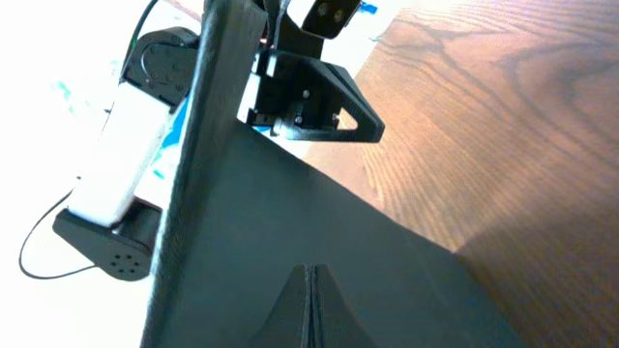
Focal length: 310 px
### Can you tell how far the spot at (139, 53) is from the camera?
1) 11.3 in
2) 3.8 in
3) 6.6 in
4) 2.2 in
1) 11.3 in

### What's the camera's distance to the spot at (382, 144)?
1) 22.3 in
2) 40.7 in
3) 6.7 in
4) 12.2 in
1) 22.3 in

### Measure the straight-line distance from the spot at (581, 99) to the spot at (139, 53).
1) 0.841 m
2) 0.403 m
2) 0.403 m

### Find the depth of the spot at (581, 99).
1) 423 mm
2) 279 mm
2) 279 mm

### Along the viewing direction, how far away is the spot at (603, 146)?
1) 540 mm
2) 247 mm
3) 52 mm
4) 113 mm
2) 247 mm

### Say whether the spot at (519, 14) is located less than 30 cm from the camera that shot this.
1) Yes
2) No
2) No

